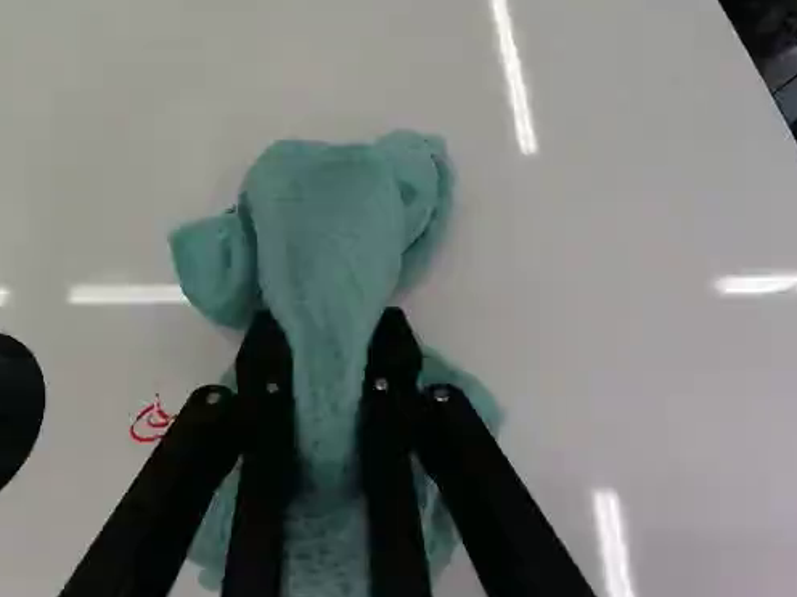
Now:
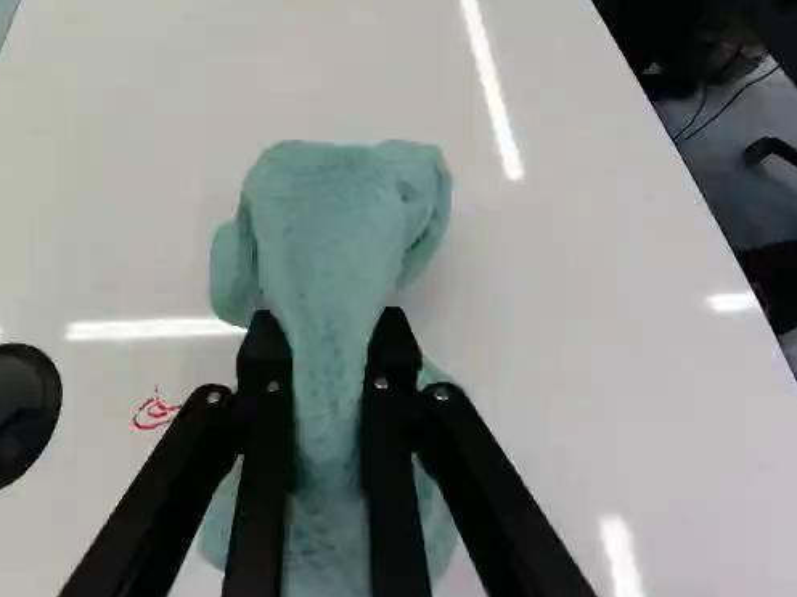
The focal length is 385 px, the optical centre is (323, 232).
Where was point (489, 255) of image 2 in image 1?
[561, 243]
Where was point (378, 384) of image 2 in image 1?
on the gripper
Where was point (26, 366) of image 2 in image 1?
[2, 360]
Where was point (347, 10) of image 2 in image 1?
out of view
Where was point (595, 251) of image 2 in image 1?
[690, 241]
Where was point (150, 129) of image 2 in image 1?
[149, 77]
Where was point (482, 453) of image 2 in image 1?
on the gripper
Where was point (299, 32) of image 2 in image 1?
out of view
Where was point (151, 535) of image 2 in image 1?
on the gripper
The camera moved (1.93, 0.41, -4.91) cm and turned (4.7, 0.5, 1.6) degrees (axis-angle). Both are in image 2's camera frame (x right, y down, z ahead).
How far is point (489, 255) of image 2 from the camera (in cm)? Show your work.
In image 1: (561, 243)
Lens distortion: small
With the camera's turn undone = (561, 243) rotated by (-4.7, -0.5, -1.6) degrees = (558, 268)
Shift in x = 558 - 489 = 69 px
Pixels from centre = 558 - 323 = 235 px
Depth = (focal length * move right - pixels from centre * move ahead) / shift = (385 * 1.93 - 235 * (-4.91)) / 69 = (743.05 - (-1153.85)) / 69 = 1896.9 / 69 = 27.5 cm
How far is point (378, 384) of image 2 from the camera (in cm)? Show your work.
In image 1: it moves with the camera, so can't triangulate
Estimated depth ~ 11.6 cm
